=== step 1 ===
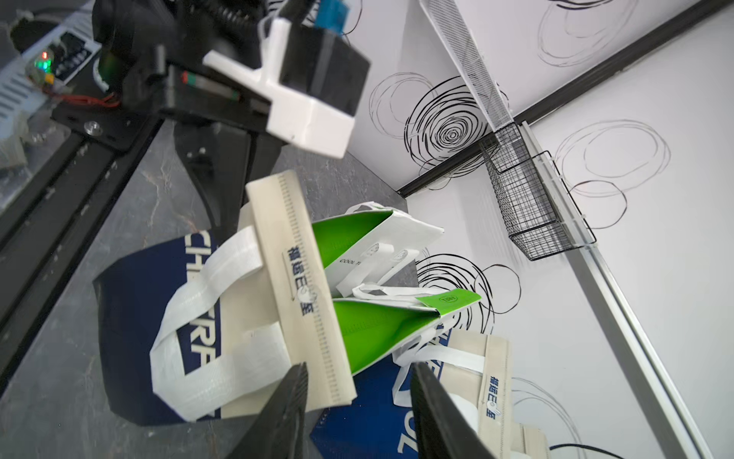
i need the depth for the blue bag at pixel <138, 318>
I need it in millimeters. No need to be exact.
186 millimeters.

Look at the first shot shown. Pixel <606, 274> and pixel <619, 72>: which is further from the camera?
Pixel <619, 72>.

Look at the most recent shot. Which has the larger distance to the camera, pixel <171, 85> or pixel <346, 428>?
Pixel <346, 428>.

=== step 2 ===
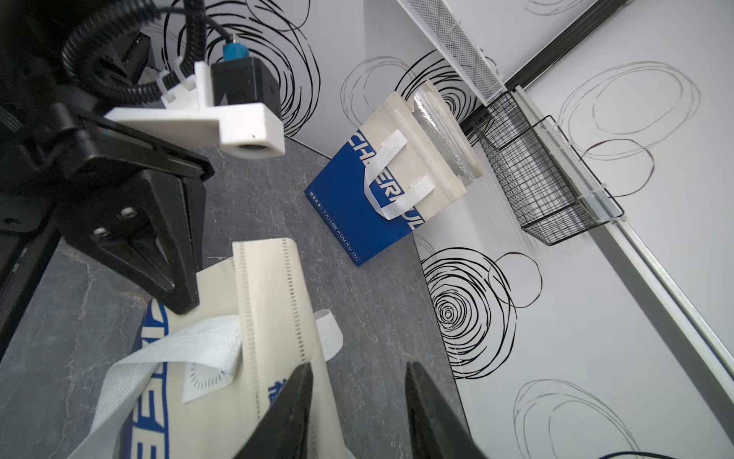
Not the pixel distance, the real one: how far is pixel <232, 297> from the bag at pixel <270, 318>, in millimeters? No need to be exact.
35 millimeters.

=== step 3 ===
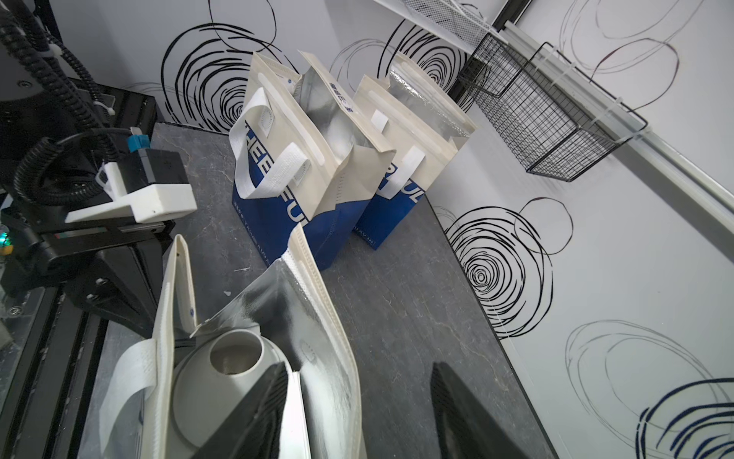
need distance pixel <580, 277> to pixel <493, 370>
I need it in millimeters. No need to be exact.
251 millimeters.

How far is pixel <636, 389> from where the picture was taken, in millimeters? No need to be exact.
443 millimeters.

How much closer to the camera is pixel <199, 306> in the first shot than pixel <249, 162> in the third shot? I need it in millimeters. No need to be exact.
217 millimeters.

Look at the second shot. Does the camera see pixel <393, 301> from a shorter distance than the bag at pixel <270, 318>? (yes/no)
No.

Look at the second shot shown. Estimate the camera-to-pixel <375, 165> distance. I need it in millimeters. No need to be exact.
450 millimeters.

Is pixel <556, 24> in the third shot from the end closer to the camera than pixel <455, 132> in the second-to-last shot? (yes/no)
No.

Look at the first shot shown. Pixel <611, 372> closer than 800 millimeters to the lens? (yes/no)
Yes.

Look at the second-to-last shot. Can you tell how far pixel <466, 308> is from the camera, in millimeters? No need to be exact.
676 millimeters.

